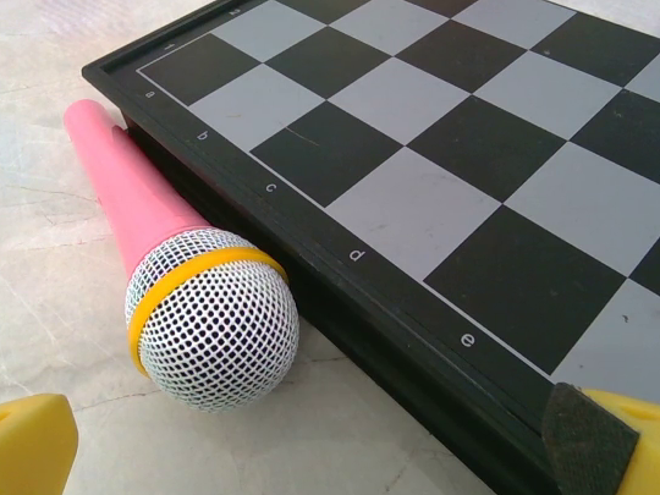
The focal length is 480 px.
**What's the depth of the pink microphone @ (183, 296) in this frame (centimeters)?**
12.8 cm.

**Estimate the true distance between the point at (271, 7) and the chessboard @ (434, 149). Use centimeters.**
12.5 cm.

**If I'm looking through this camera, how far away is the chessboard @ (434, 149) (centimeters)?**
17.0 cm.

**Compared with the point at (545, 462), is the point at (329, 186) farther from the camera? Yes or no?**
Yes.

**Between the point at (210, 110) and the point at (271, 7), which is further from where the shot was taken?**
The point at (271, 7).

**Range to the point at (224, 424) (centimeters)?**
15.6 cm.

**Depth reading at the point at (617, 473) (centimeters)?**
7.7 cm.

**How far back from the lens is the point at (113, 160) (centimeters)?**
19.1 cm.

